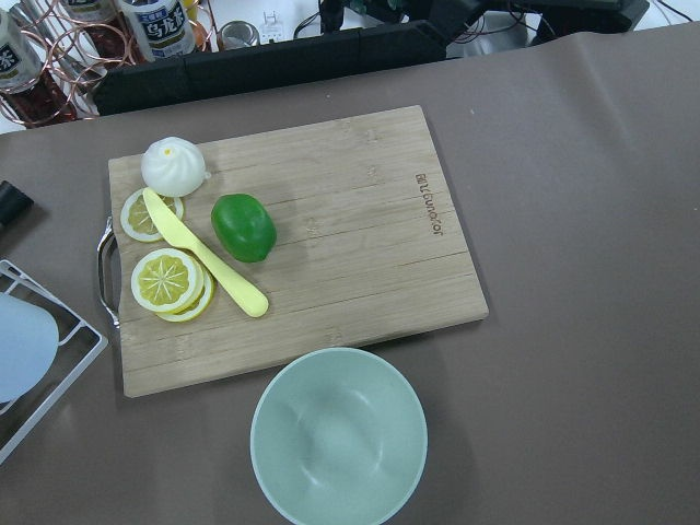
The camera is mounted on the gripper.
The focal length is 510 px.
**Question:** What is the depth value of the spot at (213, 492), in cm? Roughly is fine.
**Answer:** Around 42 cm.

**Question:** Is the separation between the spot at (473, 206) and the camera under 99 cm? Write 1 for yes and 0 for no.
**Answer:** 1

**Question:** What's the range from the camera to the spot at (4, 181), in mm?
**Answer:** Around 492 mm.

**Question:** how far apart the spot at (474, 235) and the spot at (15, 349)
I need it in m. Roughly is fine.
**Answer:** They're about 0.40 m apart.

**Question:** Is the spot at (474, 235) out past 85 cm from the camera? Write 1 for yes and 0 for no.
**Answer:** 0

